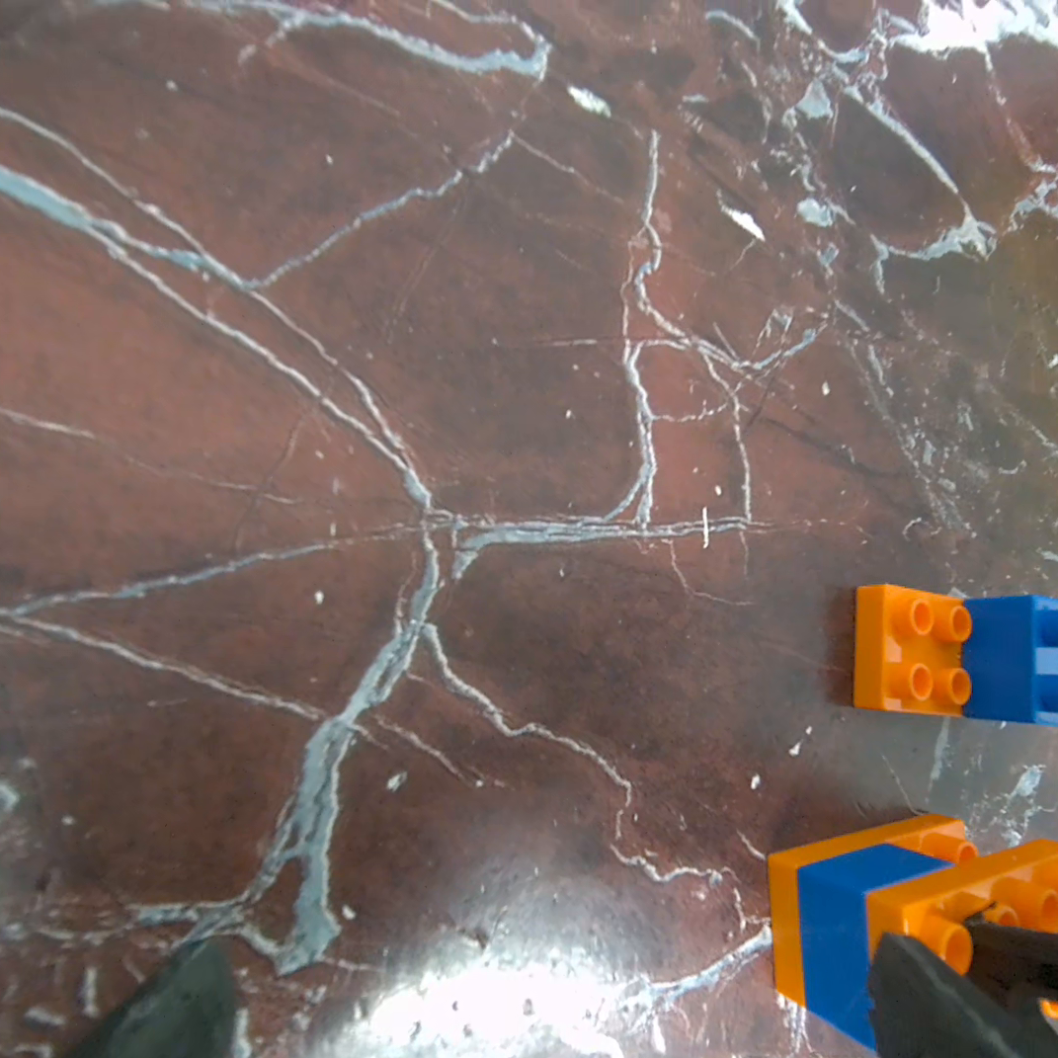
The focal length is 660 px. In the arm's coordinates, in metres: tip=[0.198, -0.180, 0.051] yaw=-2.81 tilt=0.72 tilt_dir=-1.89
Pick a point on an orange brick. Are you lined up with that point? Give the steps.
Orange brick: pixel (909, 627)
Spot straight below the gripper: (450, 879)
Offset right in the picture: about 0.121 m
Offset up in the picture: about 0.047 m
Picture right, in the arm's axes = (cos(yaw), sin(yaw)) = (cos(-2.81), sin(-2.81)) = (-0.946, -0.326)
Picture up, in the arm's axes = (-sin(yaw), cos(yaw)) = (0.326, -0.946)
Move = offset right * picture right + offset up * picture up = 0.121 * (-0.946, -0.326) + 0.047 * (0.326, -0.946) = (-0.099, -0.084) m
Goal = tip + move = (0.198, -0.180) + (-0.099, -0.084) = (0.099, -0.264) m
Length of the move = sqrt((-0.099)^2 + (-0.084)^2) = 0.130 m
Lined up (within 0.02 m)? 0.130 >= 0.02, so no
